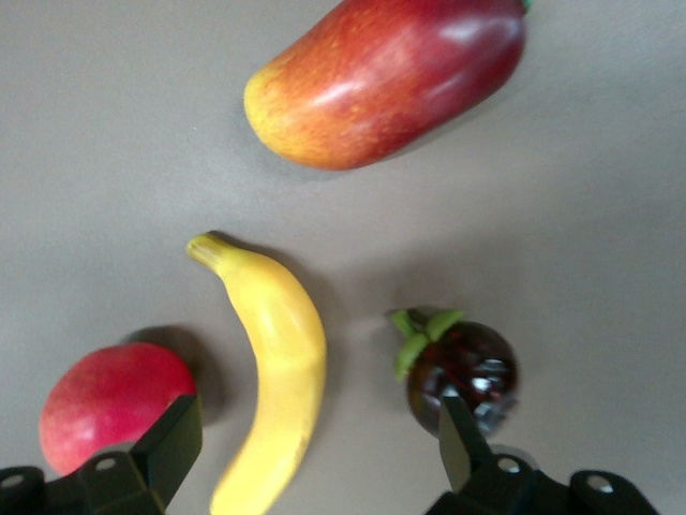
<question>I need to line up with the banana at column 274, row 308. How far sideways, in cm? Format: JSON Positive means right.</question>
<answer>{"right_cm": -2.7}</answer>
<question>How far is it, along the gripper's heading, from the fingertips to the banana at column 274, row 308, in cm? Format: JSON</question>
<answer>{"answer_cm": 5.4}</answer>
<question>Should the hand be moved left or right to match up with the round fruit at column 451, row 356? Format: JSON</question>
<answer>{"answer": "right"}</answer>
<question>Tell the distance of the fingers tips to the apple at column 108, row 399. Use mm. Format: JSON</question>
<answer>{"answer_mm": 116}</answer>
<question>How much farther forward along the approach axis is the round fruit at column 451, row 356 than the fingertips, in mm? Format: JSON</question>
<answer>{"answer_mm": 34}</answer>
